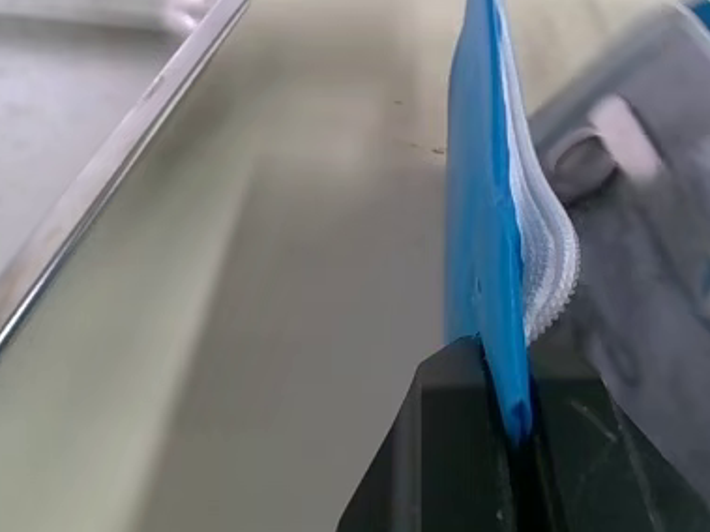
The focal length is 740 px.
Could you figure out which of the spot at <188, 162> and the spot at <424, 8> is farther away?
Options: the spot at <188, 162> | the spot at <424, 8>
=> the spot at <424, 8>
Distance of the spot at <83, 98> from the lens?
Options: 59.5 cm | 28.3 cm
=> 28.3 cm
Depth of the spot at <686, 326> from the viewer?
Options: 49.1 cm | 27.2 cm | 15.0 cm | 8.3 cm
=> 15.0 cm
